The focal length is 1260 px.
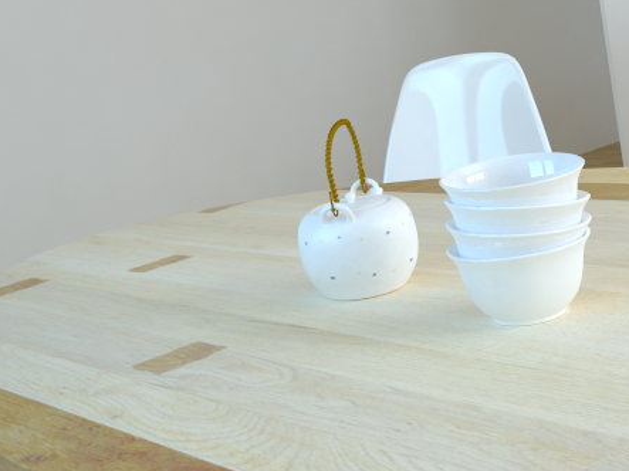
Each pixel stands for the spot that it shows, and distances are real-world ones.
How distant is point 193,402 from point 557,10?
536cm

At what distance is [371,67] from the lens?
5.57 m

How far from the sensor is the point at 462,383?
115 centimetres

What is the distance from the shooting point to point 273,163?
529 centimetres

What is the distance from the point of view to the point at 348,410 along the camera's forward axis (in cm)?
114

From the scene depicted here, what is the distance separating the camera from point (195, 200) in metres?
5.08

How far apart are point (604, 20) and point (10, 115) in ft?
7.14

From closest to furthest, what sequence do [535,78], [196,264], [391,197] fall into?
[391,197] → [196,264] → [535,78]

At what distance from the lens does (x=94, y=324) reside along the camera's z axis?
165 cm

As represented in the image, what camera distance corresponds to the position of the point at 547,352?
119 centimetres

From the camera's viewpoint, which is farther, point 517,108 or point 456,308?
point 517,108

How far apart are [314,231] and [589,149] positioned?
5192mm

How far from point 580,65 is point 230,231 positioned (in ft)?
15.2

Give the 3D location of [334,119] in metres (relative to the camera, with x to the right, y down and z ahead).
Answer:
(0.09, -0.51, 5.47)

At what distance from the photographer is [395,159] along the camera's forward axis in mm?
2725

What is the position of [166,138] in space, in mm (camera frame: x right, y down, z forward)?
(-577, -384, 4983)

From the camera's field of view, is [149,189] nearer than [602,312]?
No

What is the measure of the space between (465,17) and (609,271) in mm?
4611

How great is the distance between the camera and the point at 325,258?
4.89 feet

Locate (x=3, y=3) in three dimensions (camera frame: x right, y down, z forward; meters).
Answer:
(-1.11, -0.84, 4.56)

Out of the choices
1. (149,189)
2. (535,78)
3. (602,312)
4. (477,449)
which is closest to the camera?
(477,449)

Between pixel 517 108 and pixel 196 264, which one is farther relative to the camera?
pixel 517 108

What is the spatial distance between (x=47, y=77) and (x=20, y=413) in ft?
11.5
